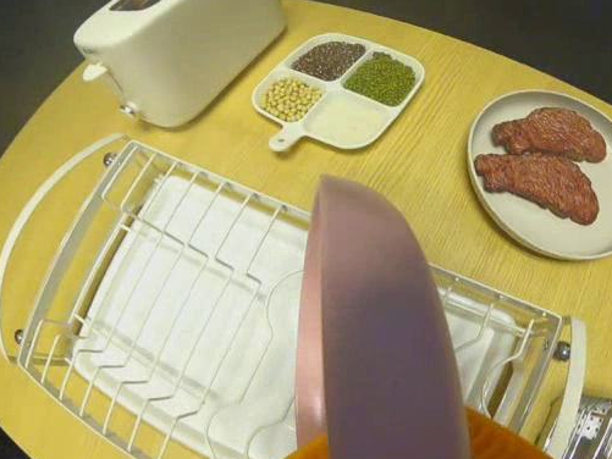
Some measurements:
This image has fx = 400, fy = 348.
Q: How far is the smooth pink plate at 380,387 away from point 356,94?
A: 38.0 centimeters
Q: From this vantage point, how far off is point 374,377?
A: 7.5 centimeters
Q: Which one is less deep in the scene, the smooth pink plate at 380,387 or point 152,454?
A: the smooth pink plate at 380,387
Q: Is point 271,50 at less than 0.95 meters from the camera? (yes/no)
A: yes
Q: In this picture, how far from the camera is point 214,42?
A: 37.3 centimeters
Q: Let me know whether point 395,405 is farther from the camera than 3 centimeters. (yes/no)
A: yes
